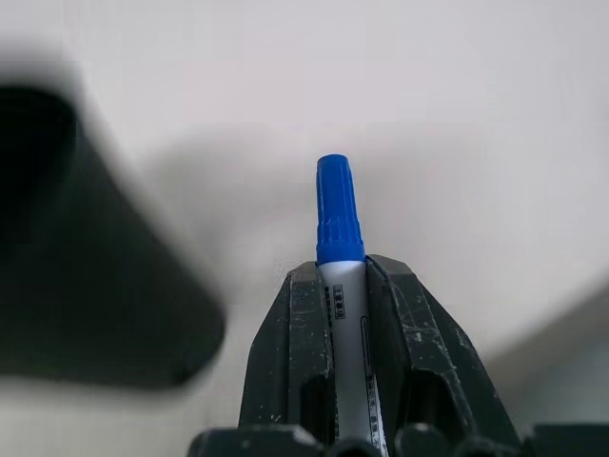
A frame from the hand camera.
What does the blue cap measure across? A rough figure will do. Answer: 1cm.
I want to know how far the blue cap is from the camera. A rough figure will do. Answer: 10cm.
